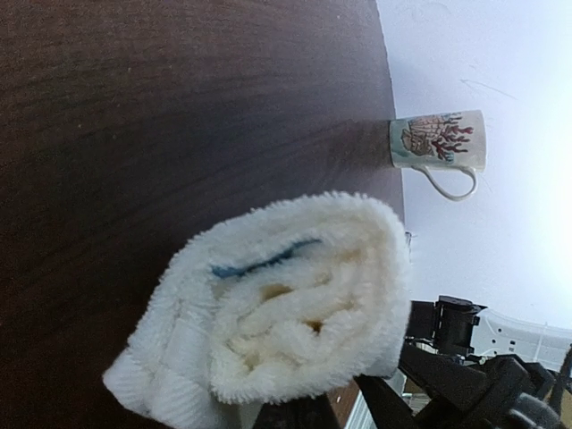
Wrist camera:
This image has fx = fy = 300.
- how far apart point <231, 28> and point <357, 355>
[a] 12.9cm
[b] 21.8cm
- [a] 12.9cm
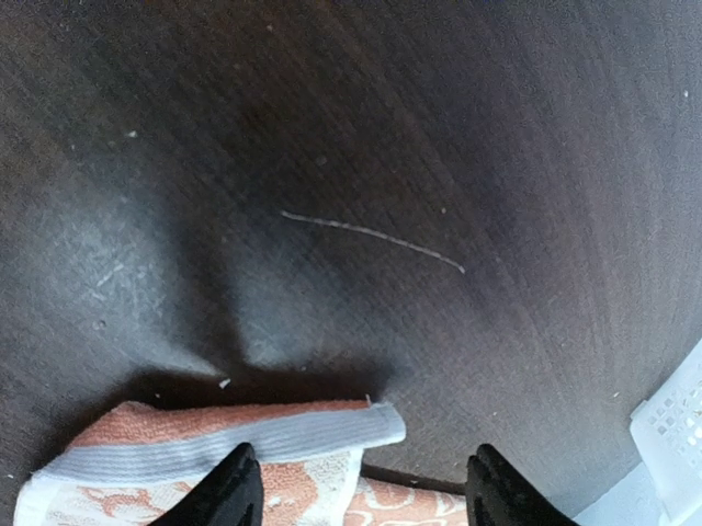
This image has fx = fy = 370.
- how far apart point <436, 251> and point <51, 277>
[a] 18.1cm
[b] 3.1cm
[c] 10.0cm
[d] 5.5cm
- [c] 10.0cm
